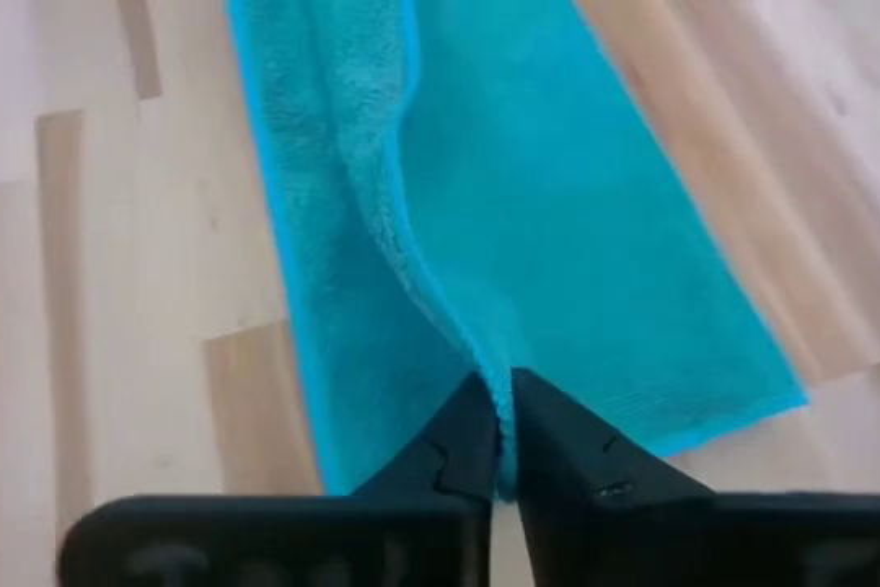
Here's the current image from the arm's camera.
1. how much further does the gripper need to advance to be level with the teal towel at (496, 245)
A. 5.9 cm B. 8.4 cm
B
